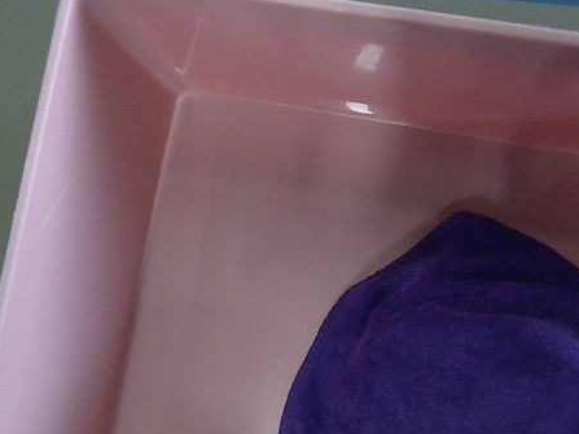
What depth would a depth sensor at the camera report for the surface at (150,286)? 29.5 cm
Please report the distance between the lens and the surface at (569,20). 28.6 cm
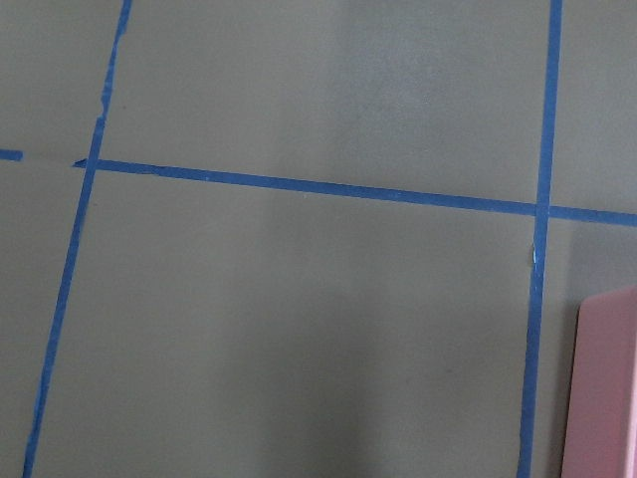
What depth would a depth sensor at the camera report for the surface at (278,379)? 38.0 cm
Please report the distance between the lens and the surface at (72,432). 39.2 cm
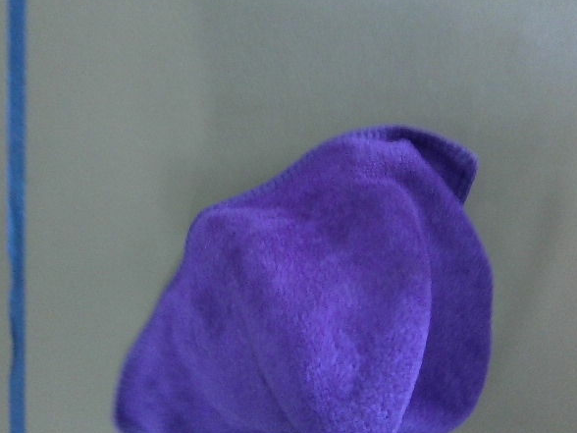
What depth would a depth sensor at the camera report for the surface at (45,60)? 23.3 cm
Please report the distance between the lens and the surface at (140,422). 24.7 cm
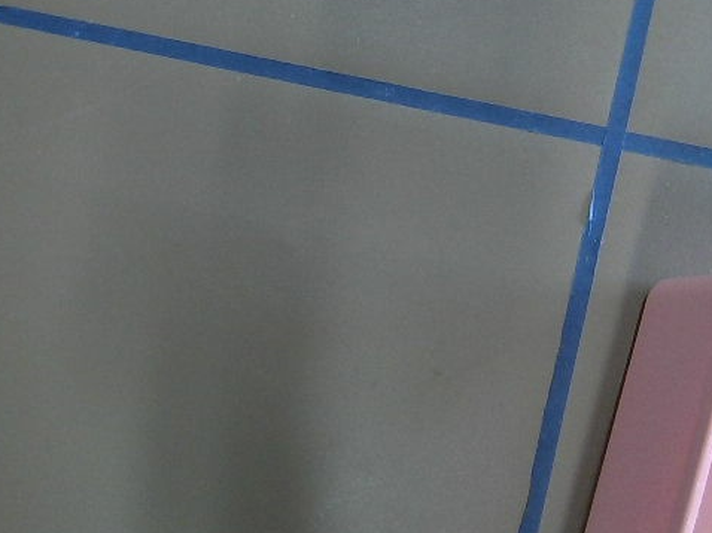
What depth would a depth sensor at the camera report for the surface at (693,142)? 36.2 cm
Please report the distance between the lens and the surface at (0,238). 35.9 cm
